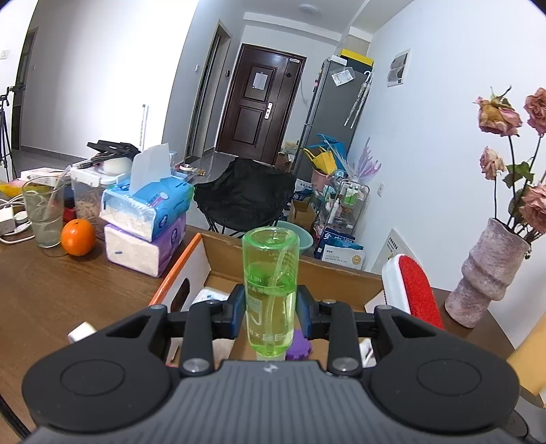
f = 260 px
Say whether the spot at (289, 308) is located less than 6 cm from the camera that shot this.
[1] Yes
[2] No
[2] No
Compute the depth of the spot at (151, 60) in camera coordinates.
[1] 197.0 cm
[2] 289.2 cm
[1] 197.0 cm
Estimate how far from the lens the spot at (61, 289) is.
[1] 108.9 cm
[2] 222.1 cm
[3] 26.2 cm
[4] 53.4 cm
[3] 26.2 cm
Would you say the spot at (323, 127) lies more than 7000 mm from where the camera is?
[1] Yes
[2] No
[2] No
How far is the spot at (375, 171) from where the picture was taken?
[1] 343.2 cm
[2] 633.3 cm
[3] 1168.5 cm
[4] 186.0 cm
[4] 186.0 cm
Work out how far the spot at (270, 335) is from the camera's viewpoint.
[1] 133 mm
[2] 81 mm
[1] 133 mm
